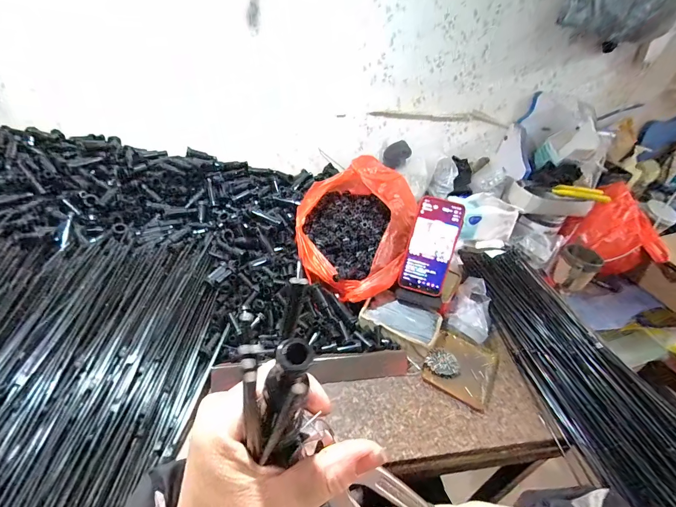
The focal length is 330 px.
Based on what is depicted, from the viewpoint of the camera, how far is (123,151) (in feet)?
2.331

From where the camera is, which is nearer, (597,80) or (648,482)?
(648,482)

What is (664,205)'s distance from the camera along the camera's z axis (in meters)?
0.925

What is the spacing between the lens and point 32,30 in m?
0.625

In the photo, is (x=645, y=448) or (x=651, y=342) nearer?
(x=645, y=448)

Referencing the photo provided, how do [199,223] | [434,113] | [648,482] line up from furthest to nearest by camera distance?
1. [434,113]
2. [199,223]
3. [648,482]

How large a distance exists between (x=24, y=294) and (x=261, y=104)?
57.0 centimetres

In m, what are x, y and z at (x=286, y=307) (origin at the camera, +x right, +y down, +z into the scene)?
(-0.085, 0.089, 0.533)

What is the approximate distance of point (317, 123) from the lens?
31.88 inches

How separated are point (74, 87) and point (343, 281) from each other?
2.320ft

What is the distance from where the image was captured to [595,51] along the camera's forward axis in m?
0.769

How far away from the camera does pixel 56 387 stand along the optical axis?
0.380 m

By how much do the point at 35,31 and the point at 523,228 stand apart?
3.696 ft

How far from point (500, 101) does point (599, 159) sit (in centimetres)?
30.0

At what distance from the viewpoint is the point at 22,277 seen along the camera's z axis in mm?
481

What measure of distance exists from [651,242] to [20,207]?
4.296ft

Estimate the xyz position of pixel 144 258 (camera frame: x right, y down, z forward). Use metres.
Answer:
(-0.320, 0.009, 0.540)

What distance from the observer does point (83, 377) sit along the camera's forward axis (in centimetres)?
39.2

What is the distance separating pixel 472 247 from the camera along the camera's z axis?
2.618 feet

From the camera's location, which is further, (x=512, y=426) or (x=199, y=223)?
(x=199, y=223)

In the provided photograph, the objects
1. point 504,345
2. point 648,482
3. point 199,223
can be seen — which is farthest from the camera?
point 199,223

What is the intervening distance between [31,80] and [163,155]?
0.266m

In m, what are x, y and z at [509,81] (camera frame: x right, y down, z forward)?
(0.435, -0.435, 0.827)
